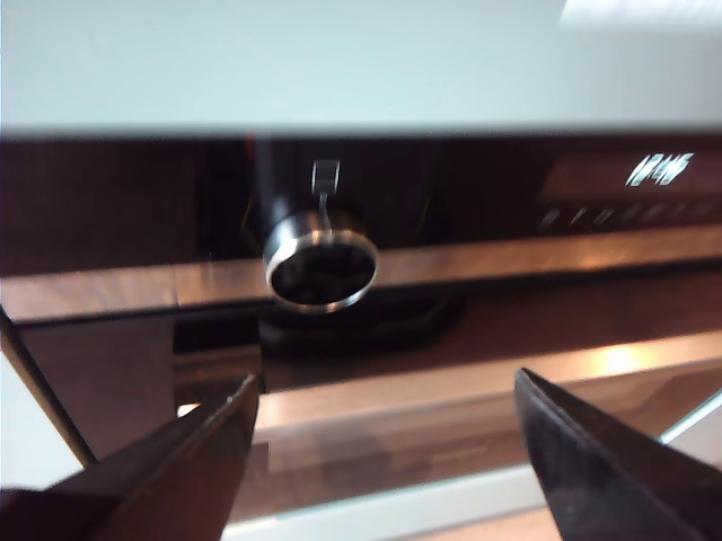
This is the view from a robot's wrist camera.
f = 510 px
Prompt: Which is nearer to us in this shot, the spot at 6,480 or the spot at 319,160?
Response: the spot at 319,160

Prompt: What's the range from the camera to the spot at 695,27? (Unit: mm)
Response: 194 mm

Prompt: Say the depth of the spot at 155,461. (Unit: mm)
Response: 88 mm

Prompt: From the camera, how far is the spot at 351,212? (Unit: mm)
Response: 229 mm

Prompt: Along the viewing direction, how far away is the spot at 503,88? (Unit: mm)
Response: 198 mm

